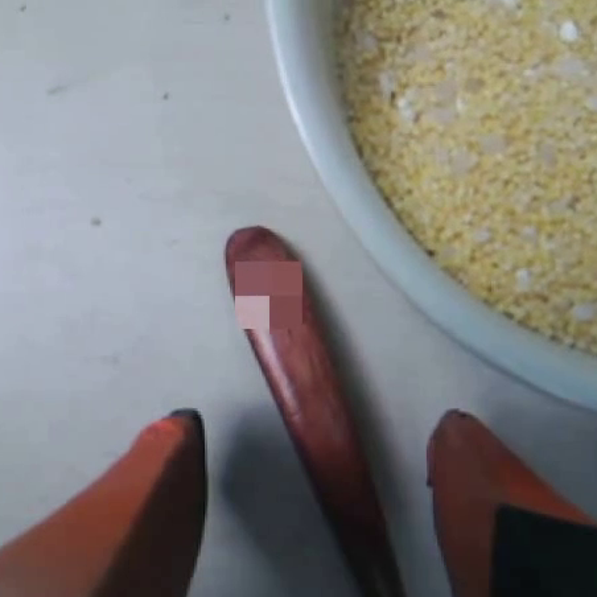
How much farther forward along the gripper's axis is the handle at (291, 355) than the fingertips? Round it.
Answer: about 1 cm
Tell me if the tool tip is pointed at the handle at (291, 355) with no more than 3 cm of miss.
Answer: yes
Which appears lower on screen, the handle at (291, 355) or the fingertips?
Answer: the fingertips
